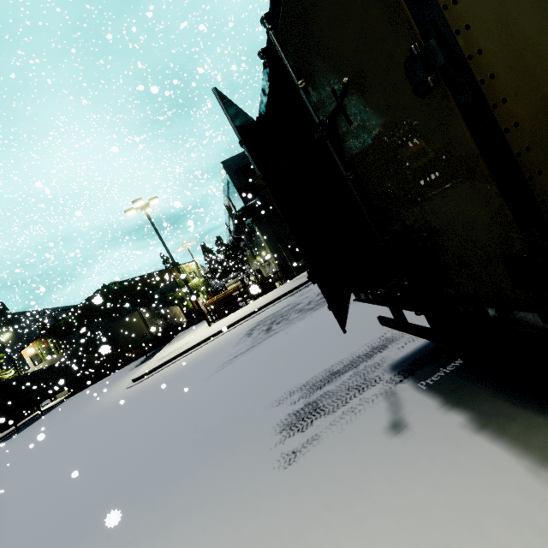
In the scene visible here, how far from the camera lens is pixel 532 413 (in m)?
2.29

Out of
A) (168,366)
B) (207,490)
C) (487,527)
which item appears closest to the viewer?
(487,527)

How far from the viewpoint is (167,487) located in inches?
159

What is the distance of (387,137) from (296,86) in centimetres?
103

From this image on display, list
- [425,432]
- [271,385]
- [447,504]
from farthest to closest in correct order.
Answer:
1. [271,385]
2. [425,432]
3. [447,504]

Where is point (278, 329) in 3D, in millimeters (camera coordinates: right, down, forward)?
(166, 1943, 9641)

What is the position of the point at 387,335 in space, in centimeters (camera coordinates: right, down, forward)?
(205, 111, 495)

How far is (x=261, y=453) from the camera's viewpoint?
3.63 metres

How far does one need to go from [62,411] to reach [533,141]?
2712cm

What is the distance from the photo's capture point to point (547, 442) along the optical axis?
2.03m

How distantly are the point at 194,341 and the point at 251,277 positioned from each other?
20.9 meters

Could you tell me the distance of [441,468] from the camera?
2.25 metres

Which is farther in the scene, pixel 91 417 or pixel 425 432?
pixel 91 417

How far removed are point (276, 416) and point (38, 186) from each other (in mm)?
7915

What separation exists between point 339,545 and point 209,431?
3.42 meters

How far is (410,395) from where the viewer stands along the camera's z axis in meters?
3.23

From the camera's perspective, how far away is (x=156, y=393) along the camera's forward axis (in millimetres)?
10070

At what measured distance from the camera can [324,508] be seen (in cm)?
245

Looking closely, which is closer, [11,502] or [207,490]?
[207,490]

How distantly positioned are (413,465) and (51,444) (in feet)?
47.1

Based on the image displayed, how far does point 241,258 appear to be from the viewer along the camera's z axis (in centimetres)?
5156

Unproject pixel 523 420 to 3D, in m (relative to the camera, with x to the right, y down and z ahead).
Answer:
(2.07, 1.22, 2.27)
